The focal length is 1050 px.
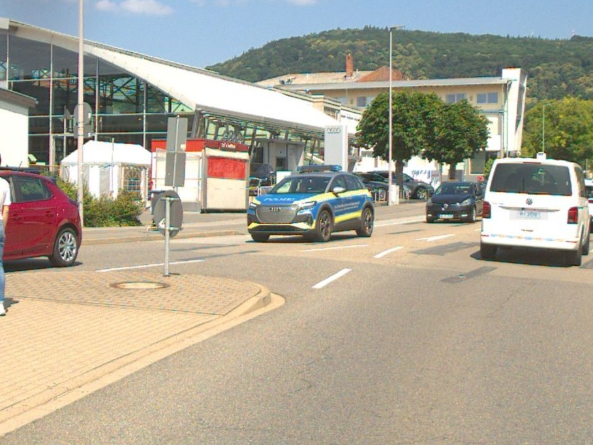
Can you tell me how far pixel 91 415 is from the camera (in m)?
6.88

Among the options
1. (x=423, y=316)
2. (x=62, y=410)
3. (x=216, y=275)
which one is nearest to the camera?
(x=62, y=410)

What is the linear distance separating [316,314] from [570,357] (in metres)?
2.97

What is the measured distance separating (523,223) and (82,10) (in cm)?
1371

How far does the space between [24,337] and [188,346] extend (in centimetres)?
156

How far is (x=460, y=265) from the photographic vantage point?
63.1ft

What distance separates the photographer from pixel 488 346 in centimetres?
1010

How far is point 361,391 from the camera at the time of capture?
792 cm

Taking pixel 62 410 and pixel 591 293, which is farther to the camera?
pixel 591 293

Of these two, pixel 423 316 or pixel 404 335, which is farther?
pixel 423 316

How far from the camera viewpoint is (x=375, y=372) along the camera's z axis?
8574 mm

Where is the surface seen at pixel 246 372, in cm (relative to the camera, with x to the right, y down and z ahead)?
(-40, 115, 847)

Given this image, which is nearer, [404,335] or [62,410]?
[62,410]

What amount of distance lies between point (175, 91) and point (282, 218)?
1214 inches

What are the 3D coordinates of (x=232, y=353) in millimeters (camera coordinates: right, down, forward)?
(-564, 1093, 9283)

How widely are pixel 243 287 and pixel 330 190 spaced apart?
12373mm

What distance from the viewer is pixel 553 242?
19910mm

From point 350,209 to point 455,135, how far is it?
4904cm

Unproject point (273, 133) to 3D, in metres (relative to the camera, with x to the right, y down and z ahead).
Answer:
(-1.37, -4.94, 61.32)

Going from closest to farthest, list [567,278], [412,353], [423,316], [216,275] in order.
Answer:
[412,353] → [423,316] → [216,275] → [567,278]

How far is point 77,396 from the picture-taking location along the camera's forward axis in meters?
7.48

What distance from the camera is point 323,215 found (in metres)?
24.6

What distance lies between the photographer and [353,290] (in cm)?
1441
